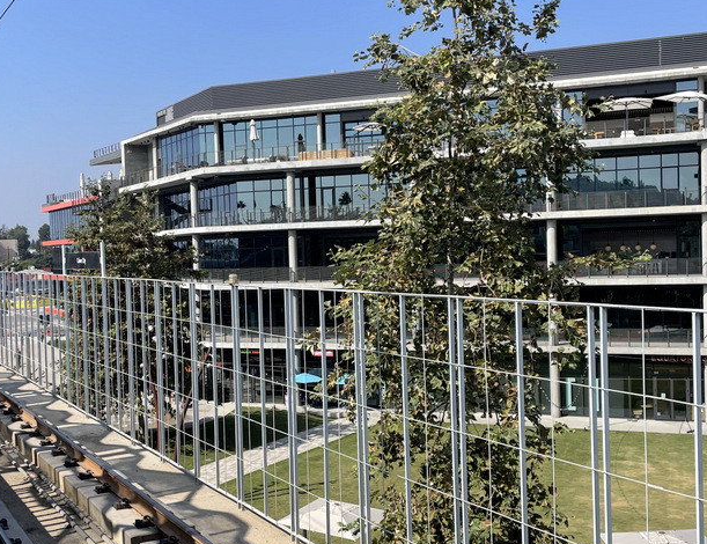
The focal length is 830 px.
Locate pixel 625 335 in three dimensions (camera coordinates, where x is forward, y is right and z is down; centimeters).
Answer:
(435, 140, 33)

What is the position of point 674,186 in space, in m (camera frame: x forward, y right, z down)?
(36.69, 13.89, -3.68)

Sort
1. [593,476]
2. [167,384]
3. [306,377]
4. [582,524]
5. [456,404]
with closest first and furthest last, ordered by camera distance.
1. [593,476]
2. [456,404]
3. [306,377]
4. [167,384]
5. [582,524]

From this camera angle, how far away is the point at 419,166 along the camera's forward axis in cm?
908

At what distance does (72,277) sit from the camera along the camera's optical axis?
11384 mm

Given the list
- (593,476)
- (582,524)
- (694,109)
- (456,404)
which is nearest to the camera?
(593,476)

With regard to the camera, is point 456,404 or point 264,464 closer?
point 456,404

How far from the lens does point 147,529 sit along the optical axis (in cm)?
723

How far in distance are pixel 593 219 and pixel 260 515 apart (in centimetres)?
3284

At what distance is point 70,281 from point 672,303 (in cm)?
2864

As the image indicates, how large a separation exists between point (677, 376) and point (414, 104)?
19.6ft

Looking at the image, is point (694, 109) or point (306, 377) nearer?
point (306, 377)

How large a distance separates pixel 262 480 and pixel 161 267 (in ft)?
51.2

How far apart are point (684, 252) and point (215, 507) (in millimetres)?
33123

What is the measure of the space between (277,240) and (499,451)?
124 ft

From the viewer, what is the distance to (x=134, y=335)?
9.38 metres

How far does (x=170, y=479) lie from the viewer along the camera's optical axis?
8.29 meters

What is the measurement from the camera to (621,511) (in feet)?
16.1

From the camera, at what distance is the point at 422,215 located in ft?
28.6

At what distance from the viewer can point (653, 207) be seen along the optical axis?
36120 mm

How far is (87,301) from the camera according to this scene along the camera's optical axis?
1086cm

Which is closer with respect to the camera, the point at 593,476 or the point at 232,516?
the point at 593,476

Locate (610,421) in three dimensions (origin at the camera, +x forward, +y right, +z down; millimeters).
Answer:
(3749, 1148, 672)
